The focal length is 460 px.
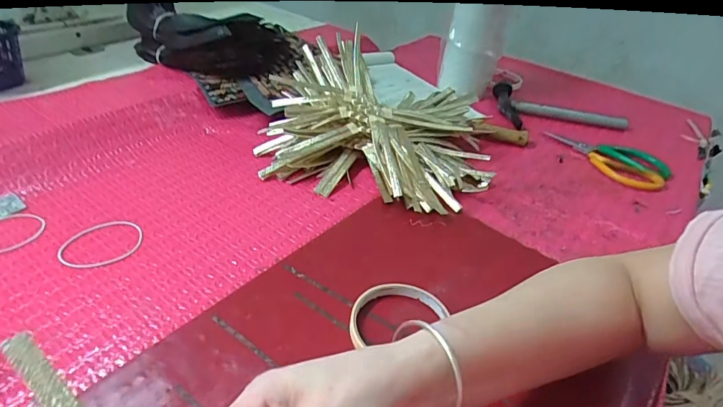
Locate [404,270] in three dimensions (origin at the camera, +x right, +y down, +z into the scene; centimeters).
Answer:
(4.0, 6.2, 42.6)

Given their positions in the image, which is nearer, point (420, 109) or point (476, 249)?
point (476, 249)

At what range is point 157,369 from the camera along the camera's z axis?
0.32m

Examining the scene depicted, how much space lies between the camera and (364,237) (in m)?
0.47

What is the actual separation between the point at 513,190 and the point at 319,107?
27.6 centimetres

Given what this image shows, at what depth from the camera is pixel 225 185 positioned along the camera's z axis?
0.55m

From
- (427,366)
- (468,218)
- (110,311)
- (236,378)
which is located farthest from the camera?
(468,218)

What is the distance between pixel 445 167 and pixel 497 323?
1.095 feet

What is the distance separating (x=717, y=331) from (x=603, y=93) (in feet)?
2.30

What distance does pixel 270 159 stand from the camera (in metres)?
0.58

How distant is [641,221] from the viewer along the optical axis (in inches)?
22.44

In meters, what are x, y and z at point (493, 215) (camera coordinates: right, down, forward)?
(0.159, 0.014, 0.550)

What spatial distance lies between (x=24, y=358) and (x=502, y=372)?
0.753ft

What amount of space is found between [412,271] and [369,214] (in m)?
0.10

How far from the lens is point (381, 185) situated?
21.29 inches

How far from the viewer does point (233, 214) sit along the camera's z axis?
50.6 centimetres

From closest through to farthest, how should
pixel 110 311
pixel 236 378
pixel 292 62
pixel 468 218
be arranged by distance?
pixel 236 378 < pixel 110 311 < pixel 468 218 < pixel 292 62

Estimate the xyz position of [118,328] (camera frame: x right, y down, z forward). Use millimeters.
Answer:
(-200, 102, 374)

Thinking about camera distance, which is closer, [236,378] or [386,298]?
[236,378]

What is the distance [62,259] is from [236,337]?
20.4 centimetres

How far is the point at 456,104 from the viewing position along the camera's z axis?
645mm

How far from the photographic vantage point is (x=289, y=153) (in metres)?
0.57

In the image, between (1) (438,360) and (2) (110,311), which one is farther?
(2) (110,311)
